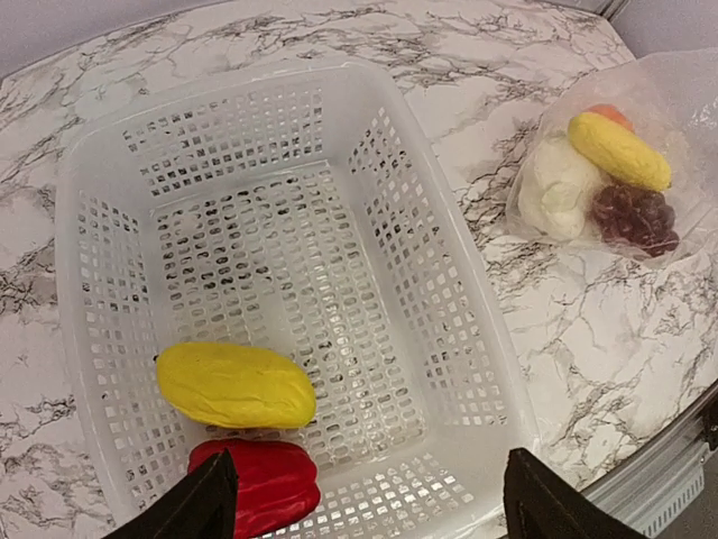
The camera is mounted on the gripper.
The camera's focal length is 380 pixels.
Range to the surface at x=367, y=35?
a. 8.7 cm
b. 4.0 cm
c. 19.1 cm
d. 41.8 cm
d. 41.8 cm
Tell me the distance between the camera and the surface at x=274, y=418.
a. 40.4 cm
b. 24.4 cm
b. 24.4 cm
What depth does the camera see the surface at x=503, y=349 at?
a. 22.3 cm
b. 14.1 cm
a. 22.3 cm
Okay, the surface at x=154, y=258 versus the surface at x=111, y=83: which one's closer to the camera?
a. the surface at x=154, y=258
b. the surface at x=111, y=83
a. the surface at x=154, y=258
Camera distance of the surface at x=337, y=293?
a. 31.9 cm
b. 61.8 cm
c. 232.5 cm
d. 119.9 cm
a. 31.9 cm
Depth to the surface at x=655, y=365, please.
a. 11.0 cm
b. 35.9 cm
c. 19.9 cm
b. 35.9 cm
